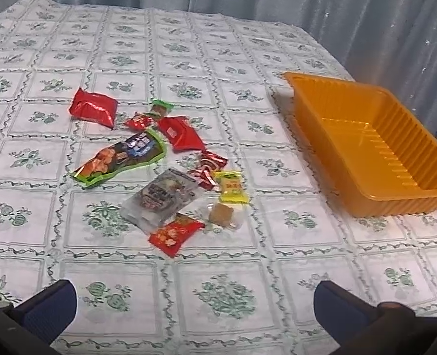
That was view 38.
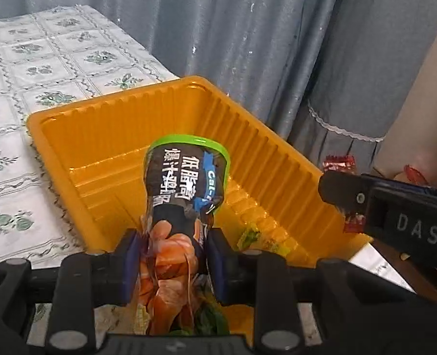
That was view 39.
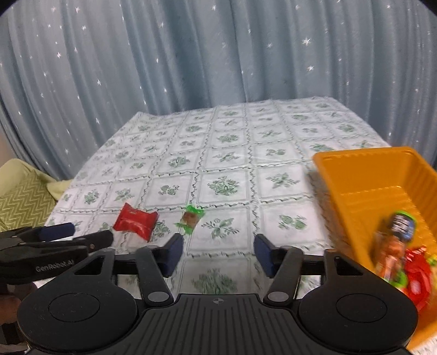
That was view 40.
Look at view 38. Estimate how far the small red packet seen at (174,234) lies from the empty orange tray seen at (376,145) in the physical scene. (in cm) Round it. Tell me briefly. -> About 39 cm apart.
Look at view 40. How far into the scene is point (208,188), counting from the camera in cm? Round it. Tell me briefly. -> Estimated at 35 cm.
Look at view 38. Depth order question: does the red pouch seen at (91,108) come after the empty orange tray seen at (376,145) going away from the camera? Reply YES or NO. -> NO
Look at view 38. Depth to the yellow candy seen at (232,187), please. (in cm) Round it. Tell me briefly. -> Looks like 40 cm.
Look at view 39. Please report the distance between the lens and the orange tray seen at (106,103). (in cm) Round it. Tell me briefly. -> Somewhere near 35 cm.
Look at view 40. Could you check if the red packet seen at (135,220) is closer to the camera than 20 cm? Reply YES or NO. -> NO
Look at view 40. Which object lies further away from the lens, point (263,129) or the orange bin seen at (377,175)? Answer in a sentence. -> Point (263,129) is further.
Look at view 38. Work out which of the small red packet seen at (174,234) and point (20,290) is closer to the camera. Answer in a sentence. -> Point (20,290) is nearer.
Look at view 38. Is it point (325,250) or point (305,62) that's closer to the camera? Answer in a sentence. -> Point (325,250) is closer to the camera.
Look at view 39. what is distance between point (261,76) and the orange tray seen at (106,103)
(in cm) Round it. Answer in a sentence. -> I get 106 cm.
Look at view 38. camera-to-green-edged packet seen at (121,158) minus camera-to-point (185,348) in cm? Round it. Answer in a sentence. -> That's about 12 cm.
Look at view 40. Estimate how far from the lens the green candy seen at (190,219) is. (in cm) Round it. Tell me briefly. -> About 29 cm from the camera.
